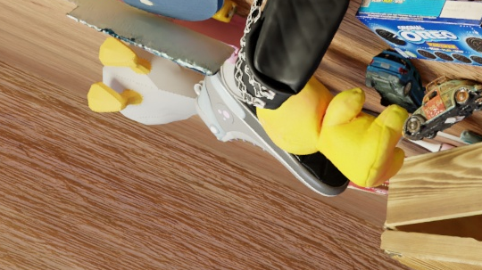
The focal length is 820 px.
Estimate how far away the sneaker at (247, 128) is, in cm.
116.7
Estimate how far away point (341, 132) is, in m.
0.921
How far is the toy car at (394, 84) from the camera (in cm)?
93.2
